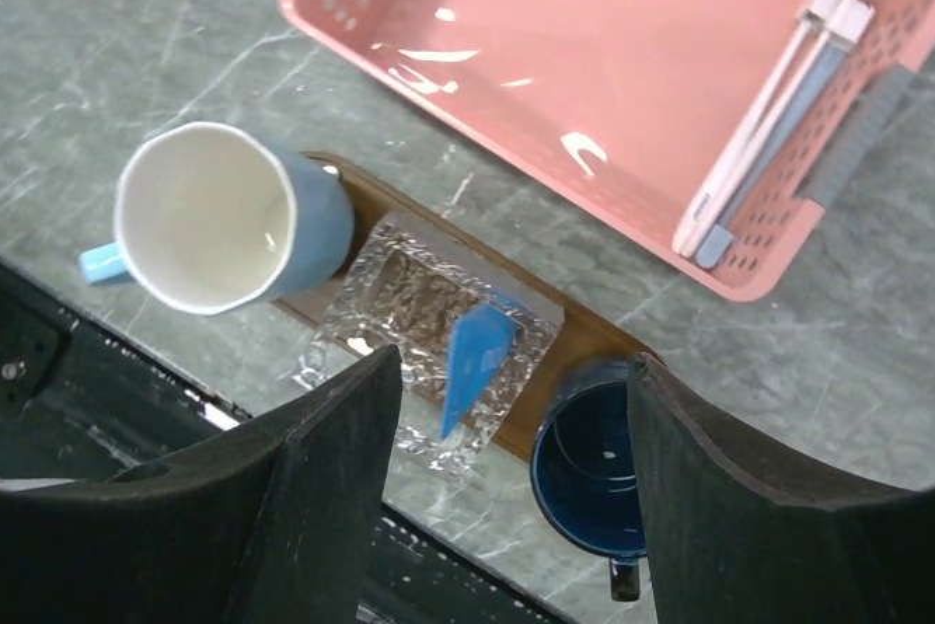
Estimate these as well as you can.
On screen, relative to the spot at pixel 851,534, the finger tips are higher.
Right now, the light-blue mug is 24.5 cm from the gripper tips.
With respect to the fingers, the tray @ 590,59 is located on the right.
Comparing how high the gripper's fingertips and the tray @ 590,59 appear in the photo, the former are lower.
